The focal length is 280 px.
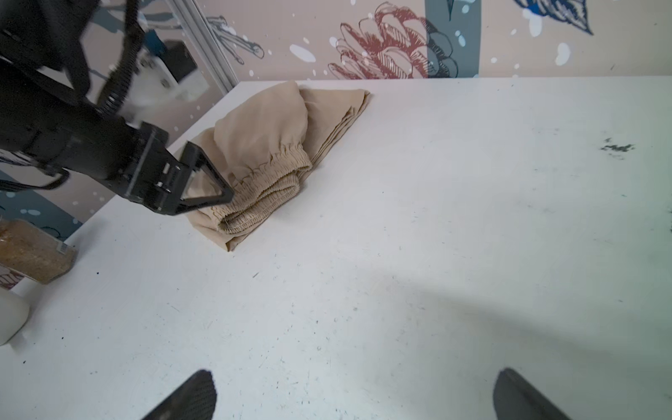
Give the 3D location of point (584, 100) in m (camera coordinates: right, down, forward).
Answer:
(0.325, -0.133, 0.353)

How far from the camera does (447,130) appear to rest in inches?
15.77

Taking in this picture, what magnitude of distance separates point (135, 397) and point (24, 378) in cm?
18.9

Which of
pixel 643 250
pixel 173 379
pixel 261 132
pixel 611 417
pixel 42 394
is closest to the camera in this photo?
pixel 611 417

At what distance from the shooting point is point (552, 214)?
273 millimetres

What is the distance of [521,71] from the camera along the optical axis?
0.432 meters

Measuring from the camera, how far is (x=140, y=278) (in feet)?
1.367

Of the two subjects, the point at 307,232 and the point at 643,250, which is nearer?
the point at 643,250

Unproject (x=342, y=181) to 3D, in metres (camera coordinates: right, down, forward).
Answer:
(0.011, -0.038, 0.406)

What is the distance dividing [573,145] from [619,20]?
17.6cm

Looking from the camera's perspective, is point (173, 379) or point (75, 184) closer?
point (173, 379)

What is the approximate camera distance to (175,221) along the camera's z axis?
0.475 metres

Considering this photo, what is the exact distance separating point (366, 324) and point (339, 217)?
0.137 metres

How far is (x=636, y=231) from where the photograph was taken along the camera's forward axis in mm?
237

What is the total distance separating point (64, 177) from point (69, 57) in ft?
0.321

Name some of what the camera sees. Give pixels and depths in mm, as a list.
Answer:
- beige shorts (267, 147): 466 mm

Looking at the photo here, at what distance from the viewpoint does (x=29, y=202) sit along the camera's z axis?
563 mm

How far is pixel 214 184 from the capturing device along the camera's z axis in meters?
0.317
